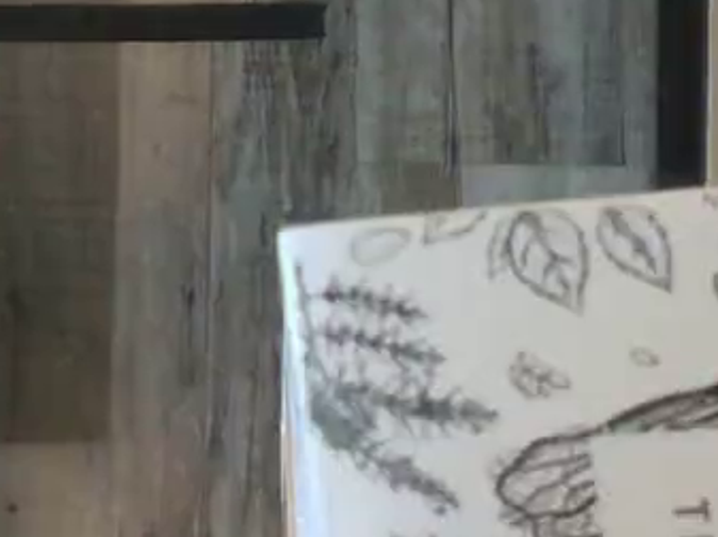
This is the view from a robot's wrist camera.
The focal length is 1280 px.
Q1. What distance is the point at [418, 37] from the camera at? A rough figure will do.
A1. Roughly 64 centimeters.

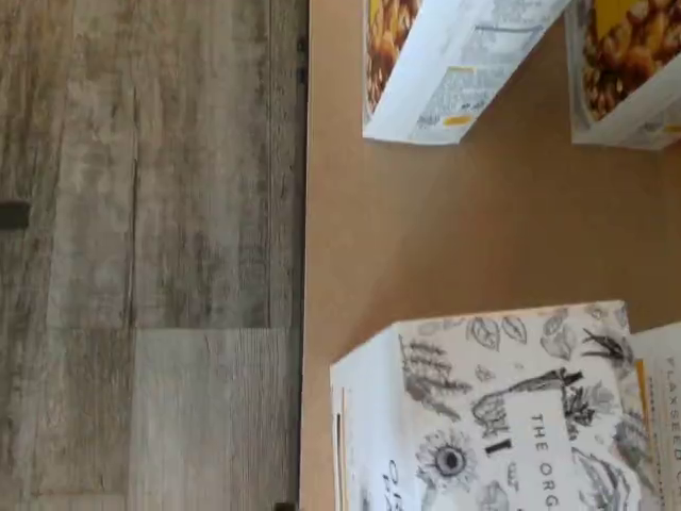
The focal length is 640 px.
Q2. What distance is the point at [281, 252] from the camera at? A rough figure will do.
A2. Roughly 43 centimeters.

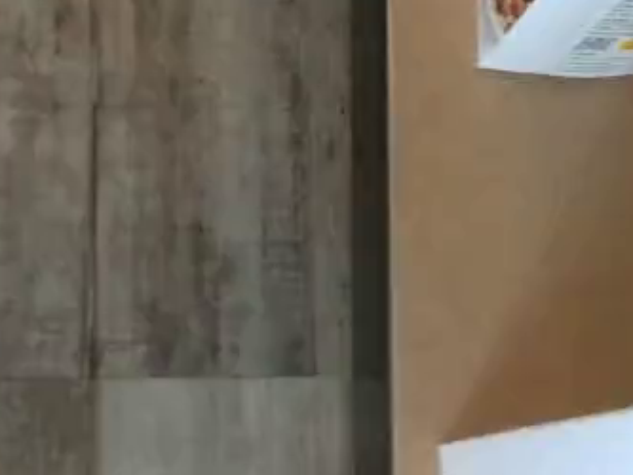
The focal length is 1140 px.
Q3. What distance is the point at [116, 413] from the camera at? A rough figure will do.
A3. Roughly 44 centimeters.

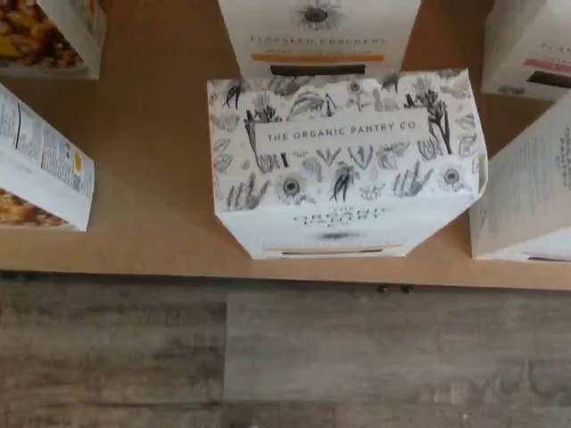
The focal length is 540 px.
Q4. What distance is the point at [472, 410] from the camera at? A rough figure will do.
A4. Roughly 46 centimeters.

